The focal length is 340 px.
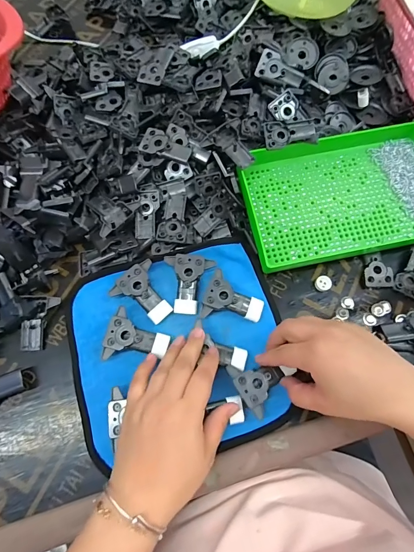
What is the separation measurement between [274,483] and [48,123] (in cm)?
47.0

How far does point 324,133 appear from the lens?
16.71 inches

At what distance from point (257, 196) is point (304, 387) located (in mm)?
227

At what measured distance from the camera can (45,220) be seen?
0.38m

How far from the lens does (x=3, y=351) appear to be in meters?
0.38

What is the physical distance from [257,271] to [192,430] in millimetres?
188

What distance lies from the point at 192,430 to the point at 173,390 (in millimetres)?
36

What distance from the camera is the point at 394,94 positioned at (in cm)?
46.3

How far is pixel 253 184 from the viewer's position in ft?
1.37

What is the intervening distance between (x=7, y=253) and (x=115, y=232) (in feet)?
0.39

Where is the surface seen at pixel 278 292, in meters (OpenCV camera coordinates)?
(0.083, 0.019, 0.394)

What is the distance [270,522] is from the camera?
11.20 inches

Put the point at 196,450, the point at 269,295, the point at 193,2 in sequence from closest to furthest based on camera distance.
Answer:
the point at 196,450
the point at 269,295
the point at 193,2

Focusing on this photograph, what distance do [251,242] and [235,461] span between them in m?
0.23

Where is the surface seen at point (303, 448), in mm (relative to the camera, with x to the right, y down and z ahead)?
(95, 168, 337)

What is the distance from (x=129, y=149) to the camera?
41.3cm

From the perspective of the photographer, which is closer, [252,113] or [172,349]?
[172,349]

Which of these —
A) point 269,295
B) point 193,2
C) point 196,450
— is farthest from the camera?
point 193,2

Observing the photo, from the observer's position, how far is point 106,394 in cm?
35.5

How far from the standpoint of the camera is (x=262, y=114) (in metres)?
0.41

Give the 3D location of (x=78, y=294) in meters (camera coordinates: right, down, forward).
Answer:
(-0.148, 0.020, 0.391)

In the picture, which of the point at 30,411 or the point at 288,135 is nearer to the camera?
the point at 30,411

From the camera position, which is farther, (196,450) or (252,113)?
(252,113)
